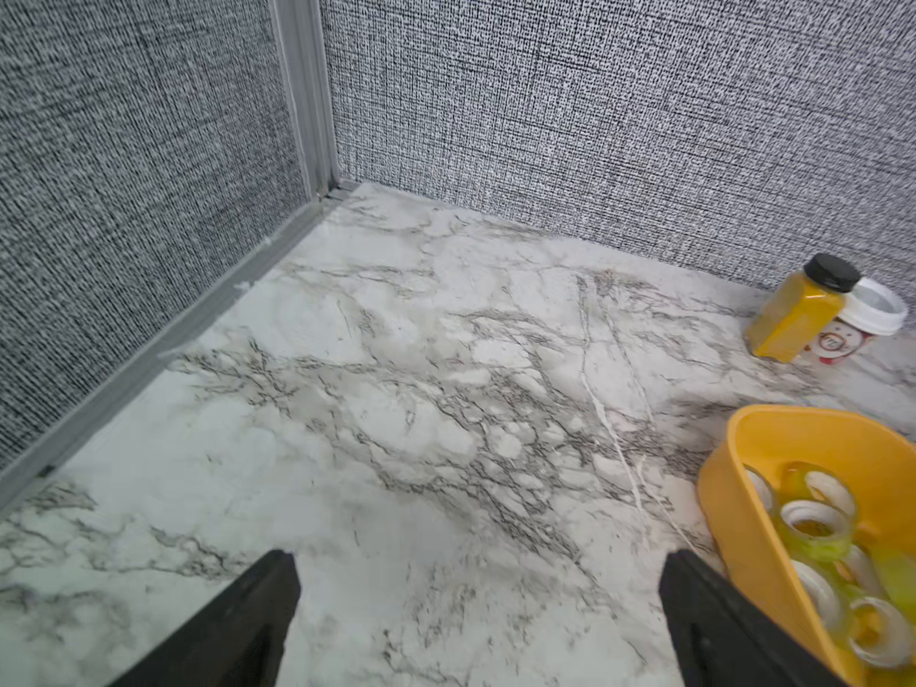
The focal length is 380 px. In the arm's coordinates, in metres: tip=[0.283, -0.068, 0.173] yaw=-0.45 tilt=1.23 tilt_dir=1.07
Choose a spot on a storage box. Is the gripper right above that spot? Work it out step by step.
Storage box: pixel (755, 428)
Where the gripper would land: (428, 660)
Offset right in the image ≈ 0.223 m
Offset up in the image ≈ 0.124 m
Image right, in the arm's axes = (cos(yaw), sin(yaw)) = (cos(-0.45), sin(-0.45)) = (0.900, -0.435)
Image up, in the arm's axes = (-sin(yaw), cos(yaw)) = (0.435, 0.900)
Move = offset right × image right + offset up × image up = 0.223 × (0.900, -0.435) + 0.124 × (0.435, 0.900) = (0.255, 0.015) m
Goal = tip + move = (0.283, -0.068) + (0.255, 0.015) = (0.538, -0.053) m
Length of the move = √(0.255² + 0.015²) = 0.255 m
Lined up (within 0.02 m)? 0.255 ≥ 0.02, so no
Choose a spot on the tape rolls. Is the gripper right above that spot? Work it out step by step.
Tape rolls: pixel (814, 524)
Where the gripper would land: (428, 660)
Offset right in the image ≈ 0.275 m
Offset up in the image ≈ 0.077 m
Image right, in the arm's axes = (cos(yaw), sin(yaw)) = (cos(-0.45), sin(-0.45)) = (0.900, -0.435)
Image up, in the arm's axes = (-sin(yaw), cos(yaw)) = (0.435, 0.900)
Move = offset right × image right + offset up × image up = 0.275 × (0.900, -0.435) + 0.077 × (0.435, 0.900) = (0.281, -0.050) m
Goal = tip + move = (0.283, -0.068) + (0.281, -0.050) = (0.564, -0.118) m
Length of the move = √(0.281² + (-0.050)²) = 0.285 m
Lined up (within 0.02 m)? 0.285 ≥ 0.02, so no
